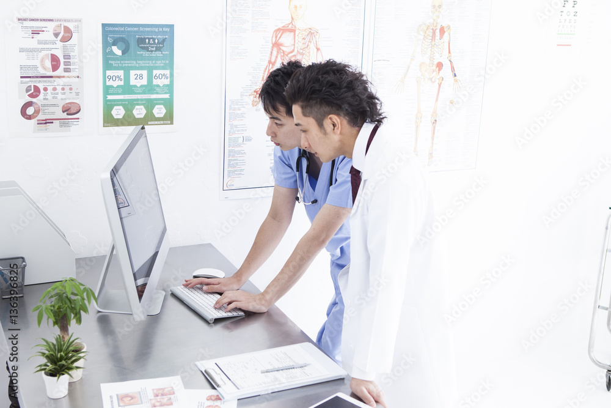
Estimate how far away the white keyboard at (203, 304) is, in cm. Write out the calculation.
Edge pixels: (170, 288), (244, 314)
Real span ≈ 24.5 cm
Span in the image = √((244 - 170)² + (314 - 288)²) = 78 px
Focal length ≈ 570 px
Distance from the camera = focal length · real span / span in the image = 570 · 24.5 / 78 = 179.0 cm
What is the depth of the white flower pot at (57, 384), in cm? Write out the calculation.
Edge pixels: (42, 376), (69, 376)
Real span ≈ 6.0 cm
Span in the image = 69 - 42 = 27 px
Distance from the camera = focal length · real span / span in the image = 570 · 6.0 / 27 = 126.7 cm
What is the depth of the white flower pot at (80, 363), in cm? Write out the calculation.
Edge pixels: (82, 341), (74, 382)
Real span ≈ 9.7 cm
Span in the image = √((82 - 74)² + (382 - 341)²) = 42 px
Distance from the camera = focal length · real span / span in the image = 570 · 9.7 / 42 = 131.6 cm
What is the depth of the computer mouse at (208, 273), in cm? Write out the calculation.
Edge pixels: (192, 273), (225, 273)
Real span ≈ 11.1 cm
Span in the image = 225 - 192 = 33 px
Distance from the camera = focal length · real span / span in the image = 570 · 11.1 / 33 = 191.7 cm
